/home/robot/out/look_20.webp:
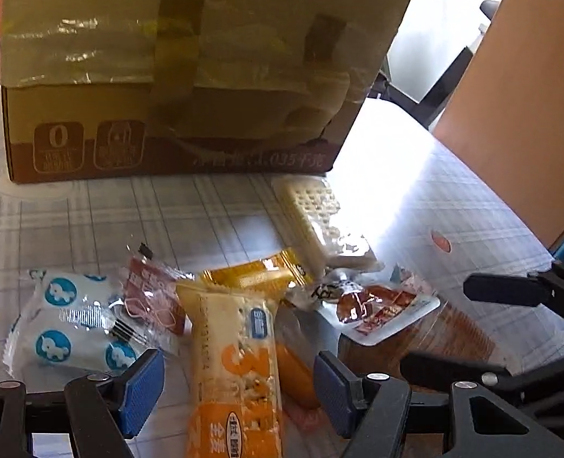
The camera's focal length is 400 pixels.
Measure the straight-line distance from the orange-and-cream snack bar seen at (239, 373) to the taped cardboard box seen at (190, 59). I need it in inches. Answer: 7.5 inches.
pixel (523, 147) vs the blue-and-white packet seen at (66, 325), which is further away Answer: Pixel (523, 147).
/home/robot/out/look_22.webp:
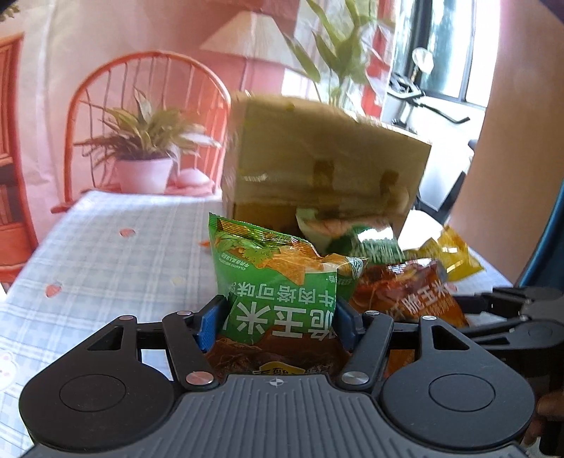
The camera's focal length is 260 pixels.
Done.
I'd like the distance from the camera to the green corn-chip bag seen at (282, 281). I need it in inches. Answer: 5.0 inches.
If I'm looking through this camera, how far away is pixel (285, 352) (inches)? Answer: 4.6 inches.
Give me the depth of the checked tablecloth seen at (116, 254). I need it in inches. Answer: 12.6 inches.
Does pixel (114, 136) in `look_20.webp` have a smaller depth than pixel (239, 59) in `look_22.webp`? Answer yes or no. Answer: Yes.
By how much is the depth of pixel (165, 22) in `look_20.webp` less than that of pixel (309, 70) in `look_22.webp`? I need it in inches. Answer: 14.5 inches.
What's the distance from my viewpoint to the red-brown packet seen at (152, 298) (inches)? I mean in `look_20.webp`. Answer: 8.0 inches.
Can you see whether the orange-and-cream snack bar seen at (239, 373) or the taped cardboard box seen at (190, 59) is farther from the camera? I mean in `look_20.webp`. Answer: The taped cardboard box.
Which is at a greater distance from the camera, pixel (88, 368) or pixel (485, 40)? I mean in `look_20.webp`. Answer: Pixel (485, 40).
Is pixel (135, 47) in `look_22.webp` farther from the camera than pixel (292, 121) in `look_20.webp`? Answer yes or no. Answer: Yes.
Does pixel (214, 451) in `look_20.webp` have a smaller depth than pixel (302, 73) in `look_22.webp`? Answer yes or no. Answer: Yes.
